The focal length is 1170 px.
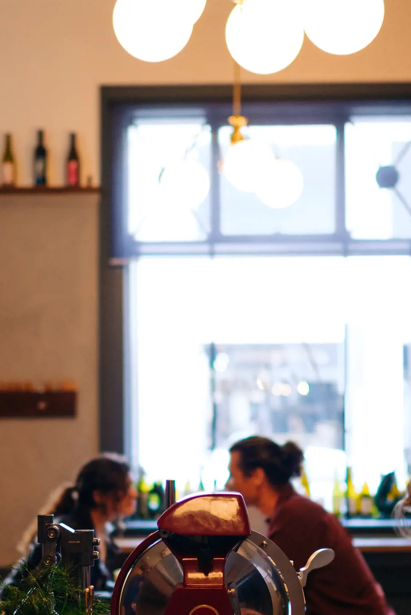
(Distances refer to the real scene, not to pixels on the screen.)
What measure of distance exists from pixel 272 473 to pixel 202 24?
2.86 meters

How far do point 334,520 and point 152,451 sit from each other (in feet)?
7.47

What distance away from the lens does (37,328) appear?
6364 mm

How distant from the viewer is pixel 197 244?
6500 millimetres

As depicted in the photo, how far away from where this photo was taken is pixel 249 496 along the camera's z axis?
15.0ft

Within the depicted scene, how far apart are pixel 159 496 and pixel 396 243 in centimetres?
191

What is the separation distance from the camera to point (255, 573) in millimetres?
2291

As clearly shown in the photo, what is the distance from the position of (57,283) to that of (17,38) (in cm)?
136

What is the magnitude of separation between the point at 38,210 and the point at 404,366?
2200 millimetres

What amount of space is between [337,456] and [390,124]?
1.87m

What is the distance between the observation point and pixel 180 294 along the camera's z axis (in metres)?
6.60

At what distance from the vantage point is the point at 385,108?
651 cm

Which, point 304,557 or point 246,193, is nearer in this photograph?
point 304,557

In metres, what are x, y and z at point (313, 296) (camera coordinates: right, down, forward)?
(0.61, -0.06, 6.62)

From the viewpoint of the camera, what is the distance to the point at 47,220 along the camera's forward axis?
639 centimetres

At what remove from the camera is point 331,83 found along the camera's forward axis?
6.44 meters

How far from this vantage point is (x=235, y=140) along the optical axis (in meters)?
4.40

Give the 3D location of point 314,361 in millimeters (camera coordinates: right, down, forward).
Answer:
(613, 305, 6577)

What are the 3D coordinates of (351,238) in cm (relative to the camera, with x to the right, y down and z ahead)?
(80, -37, 652)

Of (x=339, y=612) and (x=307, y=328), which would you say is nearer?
(x=339, y=612)

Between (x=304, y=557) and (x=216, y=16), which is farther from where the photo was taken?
(x=216, y=16)
